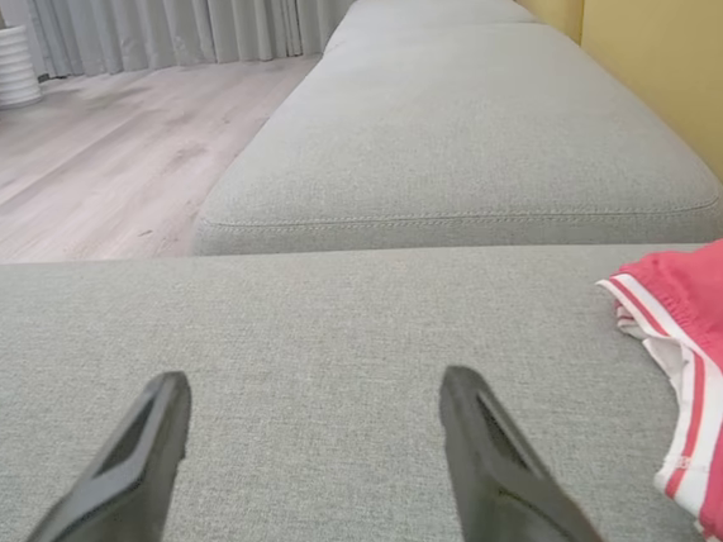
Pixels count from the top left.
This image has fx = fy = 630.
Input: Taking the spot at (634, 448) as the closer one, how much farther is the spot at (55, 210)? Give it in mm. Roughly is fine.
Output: 1428 millimeters
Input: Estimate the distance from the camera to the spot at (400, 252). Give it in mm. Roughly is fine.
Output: 467 millimeters
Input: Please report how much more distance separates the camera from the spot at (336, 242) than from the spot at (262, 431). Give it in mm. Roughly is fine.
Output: 349 millimeters
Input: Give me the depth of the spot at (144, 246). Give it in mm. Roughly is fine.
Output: 1426 millimeters
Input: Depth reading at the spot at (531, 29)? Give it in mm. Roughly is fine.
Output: 1368 millimeters
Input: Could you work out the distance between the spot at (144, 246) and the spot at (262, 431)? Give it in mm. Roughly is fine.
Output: 1252 millimeters
